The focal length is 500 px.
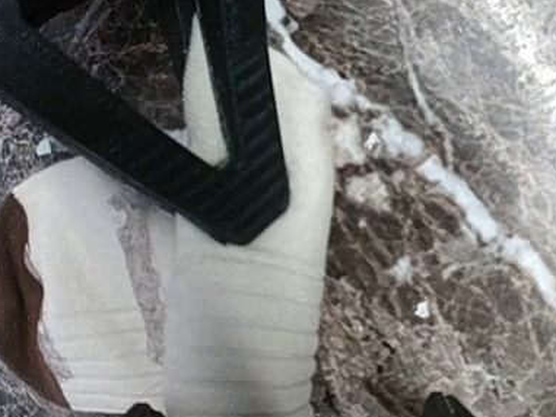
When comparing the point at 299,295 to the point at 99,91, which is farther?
the point at 299,295

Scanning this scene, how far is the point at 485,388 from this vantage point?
0.112 meters

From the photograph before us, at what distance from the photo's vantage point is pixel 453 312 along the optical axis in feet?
0.370

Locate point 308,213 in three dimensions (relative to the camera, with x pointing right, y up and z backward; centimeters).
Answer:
(0.6, -0.1, -10.4)

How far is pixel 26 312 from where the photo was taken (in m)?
0.132

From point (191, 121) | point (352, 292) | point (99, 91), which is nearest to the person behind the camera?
point (99, 91)

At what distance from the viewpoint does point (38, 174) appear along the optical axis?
13.5cm

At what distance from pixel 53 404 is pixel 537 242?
0.152 m

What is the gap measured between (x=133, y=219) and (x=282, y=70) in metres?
0.055

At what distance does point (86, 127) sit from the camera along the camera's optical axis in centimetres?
7.6

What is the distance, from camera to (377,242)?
116 millimetres

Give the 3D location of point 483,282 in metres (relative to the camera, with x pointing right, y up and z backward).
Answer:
(0.048, -0.018, -0.110)

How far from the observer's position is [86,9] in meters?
0.131

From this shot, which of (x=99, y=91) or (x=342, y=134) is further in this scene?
(x=342, y=134)

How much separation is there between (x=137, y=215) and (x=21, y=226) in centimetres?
4.0

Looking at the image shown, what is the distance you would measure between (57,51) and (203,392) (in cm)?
7.1

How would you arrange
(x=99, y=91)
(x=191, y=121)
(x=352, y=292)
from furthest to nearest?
(x=352, y=292)
(x=191, y=121)
(x=99, y=91)

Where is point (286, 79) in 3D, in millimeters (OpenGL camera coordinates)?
(2, 26, -100)

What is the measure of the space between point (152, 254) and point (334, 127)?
55 mm

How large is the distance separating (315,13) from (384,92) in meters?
0.026

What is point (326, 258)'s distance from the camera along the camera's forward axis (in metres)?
0.109

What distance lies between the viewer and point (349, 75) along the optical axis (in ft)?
0.373
